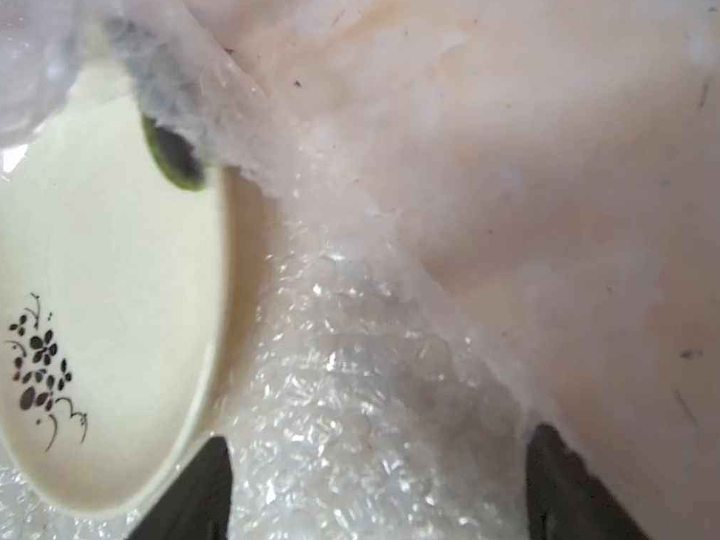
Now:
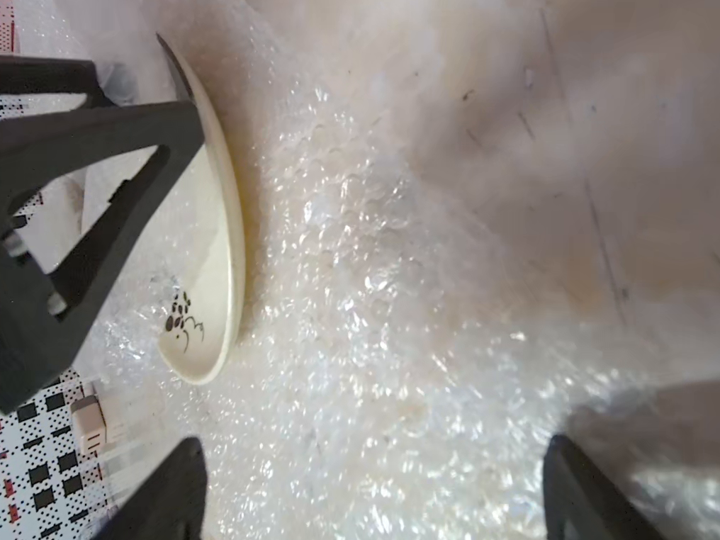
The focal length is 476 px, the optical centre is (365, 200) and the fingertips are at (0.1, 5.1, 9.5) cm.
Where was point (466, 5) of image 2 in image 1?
out of view
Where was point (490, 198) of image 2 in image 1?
[686, 485]
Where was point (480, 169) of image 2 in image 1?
[683, 445]
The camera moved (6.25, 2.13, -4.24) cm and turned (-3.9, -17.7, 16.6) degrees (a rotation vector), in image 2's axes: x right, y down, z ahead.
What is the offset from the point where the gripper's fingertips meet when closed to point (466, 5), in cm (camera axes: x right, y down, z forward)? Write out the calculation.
In image 1: out of view, so can't triangulate
Estimated depth ≈ 10.3 cm
Right of the camera ≈ 2.2 cm
Down from the camera ≈ -3.9 cm
From the fingertips = (right, down, depth) - fingertips = (2.2, -3.9, 10.3) - (0.1, 5.1, 9.5) = (2.1, -9.0, 0.8) cm
Between the fingers? no
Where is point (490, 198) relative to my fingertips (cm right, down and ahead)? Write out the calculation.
In image 1: (686, 485)
Lens distortion: small
Without the rotation = (686, 485) rotated by (3.9, 17.7, -16.6) degrees = (1045, 377)
Parallax in x = 1045 - 490 = 555 px
Pixels from centre = 1045 - 365 = 680 px
Depth = (focal length · move right - pixels from centre · move ahead) / parallax = (476 · 6.25 - 680 · (-4.24)) / 555 = (2975 - (-2883.2)) / 555 = 5858.2 / 555 = 10.6 cm
Right of the camera = (x - centre x) · depth / focal length = (490 - 365) · 10.6 / 476 = 2.8 cm
Down from the camera = (y - centre y) · depth / focal length = (198 - 200) · 10.6 / 476 = 0.0 cm
From the fingertips = (right, down, depth) - fingertips = (2.8, 0.0, 10.6) - (0.1, 5.1, 9.5) = (2.7, -5.1, 1.1) cm
Between the fingers? no
